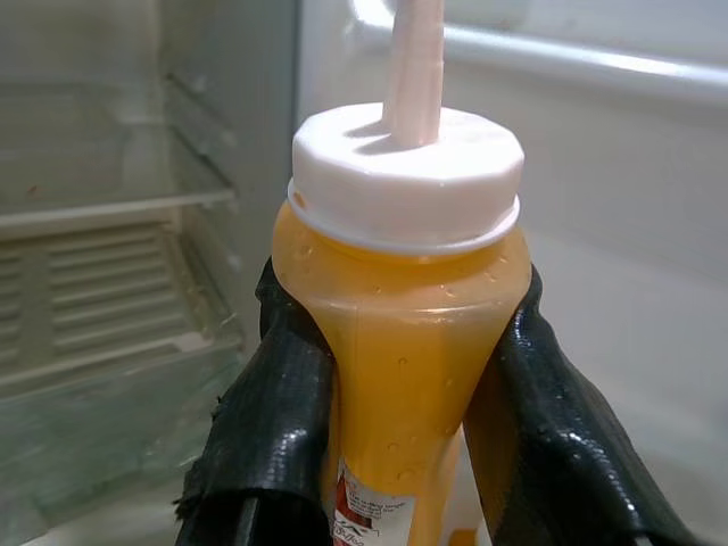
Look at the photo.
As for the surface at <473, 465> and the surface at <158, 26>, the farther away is the surface at <158, 26>.
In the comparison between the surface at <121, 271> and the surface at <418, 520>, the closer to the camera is the surface at <418, 520>.
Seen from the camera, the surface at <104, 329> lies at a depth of 0.466 m.
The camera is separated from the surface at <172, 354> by 0.472 m.
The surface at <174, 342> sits 0.470 m from the camera.
